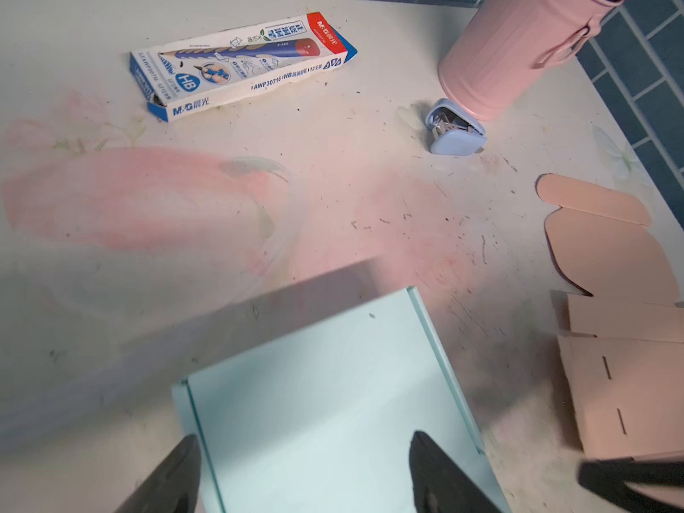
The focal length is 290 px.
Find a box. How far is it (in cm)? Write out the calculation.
Location: (199, 73)
Opposite edges: (235, 28), (252, 96)
Size in the image = √((252 - 235)² + (96 - 28)²) = 70 px
Real size ≈ 5.6 cm
Depth = focal length × real size / size in the image = 290 × 5.6 / 70 = 23.2 cm
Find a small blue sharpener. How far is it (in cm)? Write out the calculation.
Location: (458, 131)
Opposite edges: (427, 114), (474, 152)
Size in the image = √((474 - 427)² + (152 - 114)²) = 60 px
Real size ≈ 6.0 cm
Depth = focal length × real size / size in the image = 290 × 6.0 / 60 = 29.0 cm
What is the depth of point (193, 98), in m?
0.21
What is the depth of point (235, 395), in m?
0.14
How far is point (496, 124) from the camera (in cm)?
34.4
